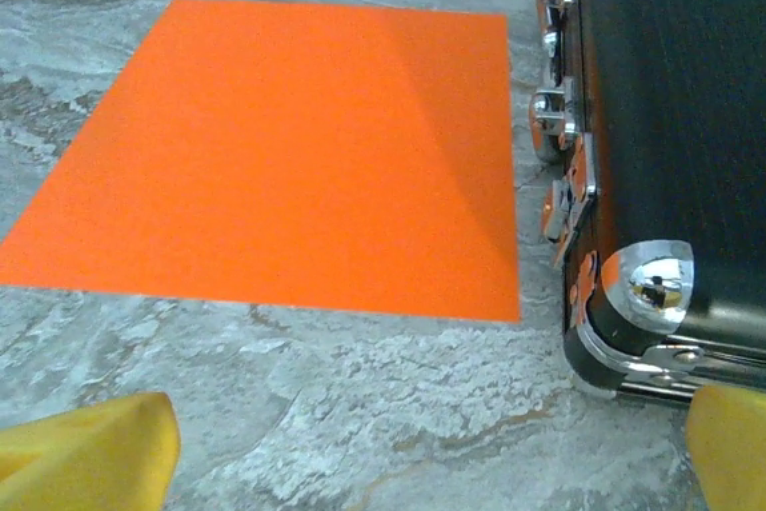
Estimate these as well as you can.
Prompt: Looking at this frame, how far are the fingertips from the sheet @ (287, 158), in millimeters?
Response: 161 mm

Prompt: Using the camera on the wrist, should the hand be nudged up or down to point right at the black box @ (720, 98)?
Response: Up

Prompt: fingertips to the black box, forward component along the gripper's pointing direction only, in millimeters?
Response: 84 mm

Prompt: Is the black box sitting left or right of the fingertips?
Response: Right

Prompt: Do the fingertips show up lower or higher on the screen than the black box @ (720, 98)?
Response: Lower

